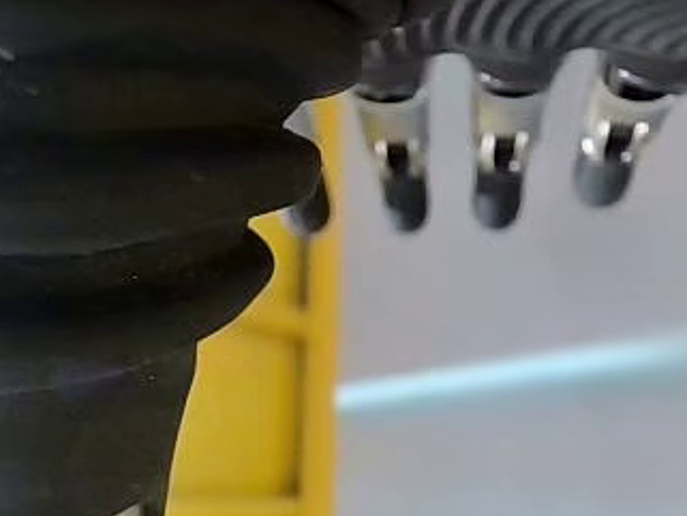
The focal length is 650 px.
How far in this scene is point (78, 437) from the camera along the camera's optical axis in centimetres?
6.4

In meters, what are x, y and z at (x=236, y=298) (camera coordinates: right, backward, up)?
(-0.010, -0.065, -0.004)

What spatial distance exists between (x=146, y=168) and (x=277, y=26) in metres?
0.01

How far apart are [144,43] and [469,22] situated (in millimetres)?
43

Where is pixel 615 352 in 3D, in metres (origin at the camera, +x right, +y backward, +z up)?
(0.328, -0.731, -0.113)

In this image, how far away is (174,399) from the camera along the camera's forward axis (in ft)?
0.25

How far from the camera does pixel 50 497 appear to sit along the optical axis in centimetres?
6.4

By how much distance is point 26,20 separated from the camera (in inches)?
1.67

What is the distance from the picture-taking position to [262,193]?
5.7 cm

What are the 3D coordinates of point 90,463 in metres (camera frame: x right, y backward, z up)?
(-0.025, -0.066, -0.021)

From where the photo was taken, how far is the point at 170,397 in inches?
2.96

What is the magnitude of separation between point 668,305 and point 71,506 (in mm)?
758

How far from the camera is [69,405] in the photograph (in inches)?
2.47

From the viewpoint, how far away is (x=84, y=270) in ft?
0.17

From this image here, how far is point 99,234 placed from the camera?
0.05m
